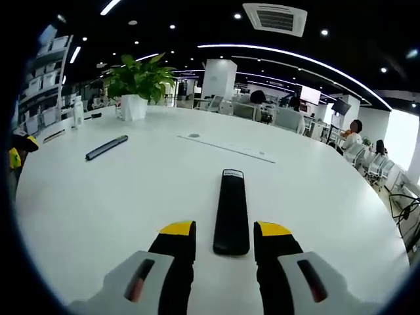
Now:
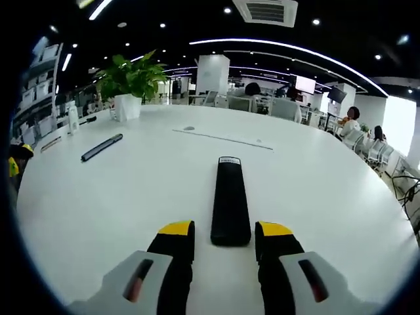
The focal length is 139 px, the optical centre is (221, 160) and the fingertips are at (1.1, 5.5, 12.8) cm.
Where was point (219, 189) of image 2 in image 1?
[222, 203]
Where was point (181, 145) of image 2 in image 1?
[185, 152]
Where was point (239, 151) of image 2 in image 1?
[243, 163]
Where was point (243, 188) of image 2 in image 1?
[245, 201]
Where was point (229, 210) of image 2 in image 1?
[231, 222]
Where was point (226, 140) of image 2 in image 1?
[230, 150]
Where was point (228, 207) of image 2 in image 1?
[230, 219]
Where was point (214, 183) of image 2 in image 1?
[217, 195]
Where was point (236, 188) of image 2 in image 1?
[239, 202]
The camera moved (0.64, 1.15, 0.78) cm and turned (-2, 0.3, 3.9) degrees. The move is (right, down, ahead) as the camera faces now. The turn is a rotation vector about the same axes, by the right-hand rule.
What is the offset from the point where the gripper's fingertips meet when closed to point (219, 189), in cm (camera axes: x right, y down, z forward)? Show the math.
Match in image 1: (222, 203)
Lens distortion: small
With the camera's turn undone = (222, 203) rotated by (2, -0.3, -3.9) degrees = (224, 198)
Shift in y = 198 - 189 = 9 px, too small to triangulate
Depth by eye ≈ 16.4 cm
Right of the camera ≈ -0.2 cm
Down from the camera ≈ 3.6 cm
Offset = (right, down, depth) - fingertips = (-0.2, 3.6, 16.4) - (1.1, 5.5, 12.8) = (-1.3, -1.9, 3.6) cm
Between the fingers? no
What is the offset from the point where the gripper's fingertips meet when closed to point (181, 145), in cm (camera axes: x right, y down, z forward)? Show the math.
Match in image 1: (185, 152)
Lens distortion: small
With the camera's turn undone = (185, 152) rotated by (2, -0.3, -3.9) degrees = (184, 150)
Shift in y = 150 - 145 = 5 px, too small to triangulate
Depth by eye ≈ 29.9 cm
Right of the camera ≈ -8.8 cm
Down from the camera ≈ -3.3 cm
Offset = (right, down, depth) - fingertips = (-8.8, -3.3, 29.9) - (1.1, 5.5, 12.8) = (-9.9, -8.8, 17.1) cm
Between the fingers? no
